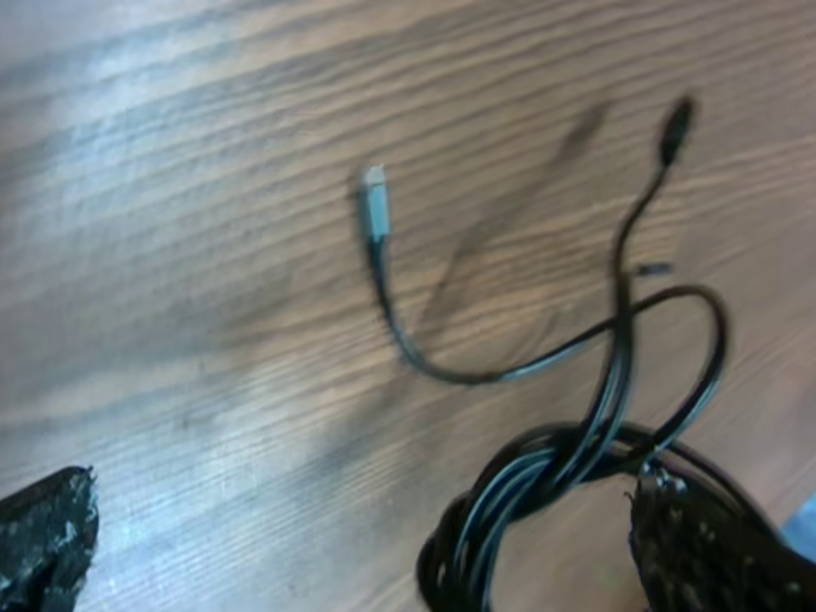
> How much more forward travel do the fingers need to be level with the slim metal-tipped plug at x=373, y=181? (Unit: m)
0.159 meters
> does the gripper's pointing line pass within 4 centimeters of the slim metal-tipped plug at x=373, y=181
Yep
